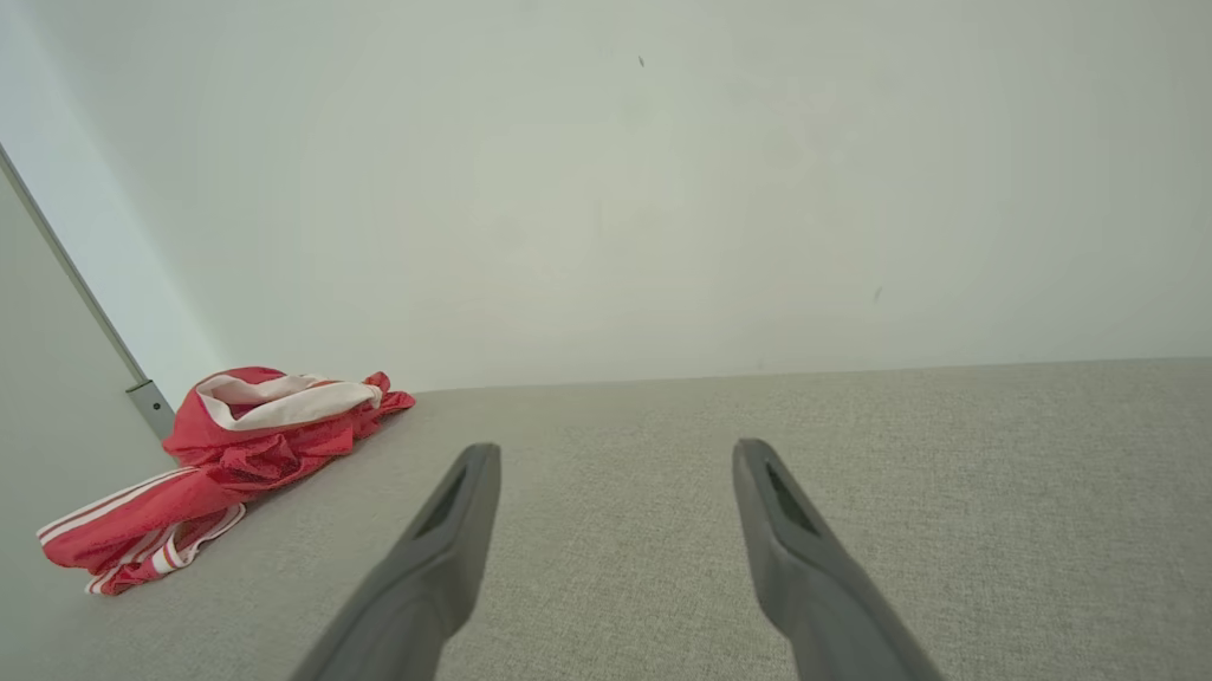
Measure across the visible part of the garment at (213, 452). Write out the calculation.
Actual size ~ 9.2 cm
Edges: (181, 406), (247, 502)
Size in the image = sqrt((247 - 181)**2 + (502 - 406)**2) = 116 px
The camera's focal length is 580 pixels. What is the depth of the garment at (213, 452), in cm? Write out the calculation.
Distance = focal length * actual size / size in the image = 580 * 9.2 / 116 = 46.0 cm
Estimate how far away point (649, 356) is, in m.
0.677
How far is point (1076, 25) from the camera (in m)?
0.395
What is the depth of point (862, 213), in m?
0.513
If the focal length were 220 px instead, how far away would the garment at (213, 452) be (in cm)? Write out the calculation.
Distance = focal length * actual size / size in the image = 220 * 9.2 / 116 = 17.4 cm
